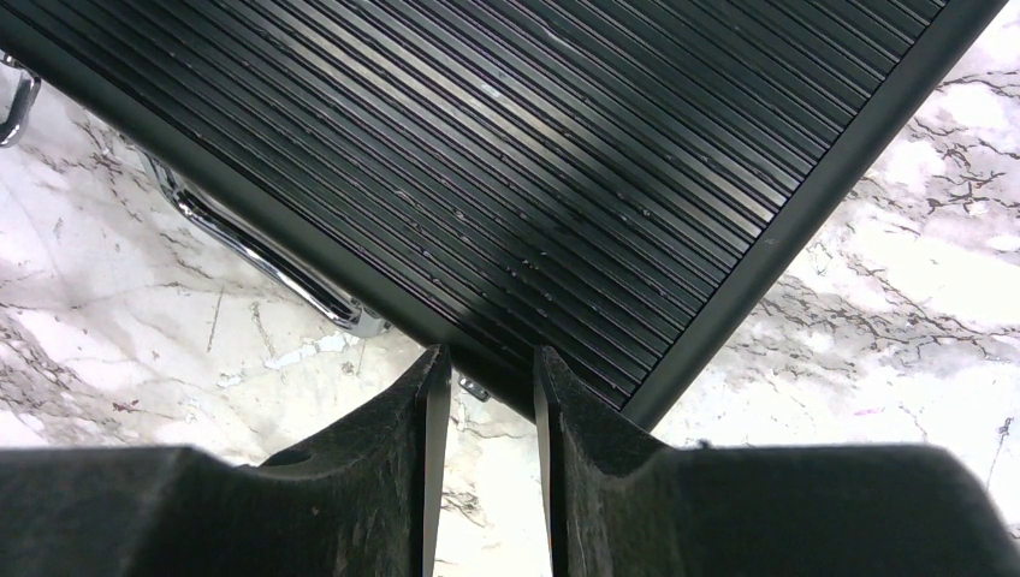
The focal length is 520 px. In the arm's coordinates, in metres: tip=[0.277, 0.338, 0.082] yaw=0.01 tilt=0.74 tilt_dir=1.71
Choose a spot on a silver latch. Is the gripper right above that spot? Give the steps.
Silver latch: at (27, 93)
Going straight down, the gripper lands at: (497, 353)
Error right in the image ~ -0.213 m
Error up in the image ~ 0.096 m
Image right, in the arm's axes = (cos(yaw), sin(yaw)) = (cos(0.01), sin(0.01)) = (1.000, 0.010)
Image up, in the arm's axes = (-sin(yaw), cos(yaw)) = (-0.010, 1.000)
Move = error right * image right + error up * image up = -0.213 * (1.000, 0.010) + 0.096 * (-0.010, 1.000) = (-0.214, 0.094) m
Goal = tip + move = (0.277, 0.338) + (-0.214, 0.094) = (0.063, 0.432) m
Length of the move = sqrt((-0.214)**2 + 0.094**2) = 0.234 m
Lined up (within 0.02 m)? 0.234 >= 0.02, so no
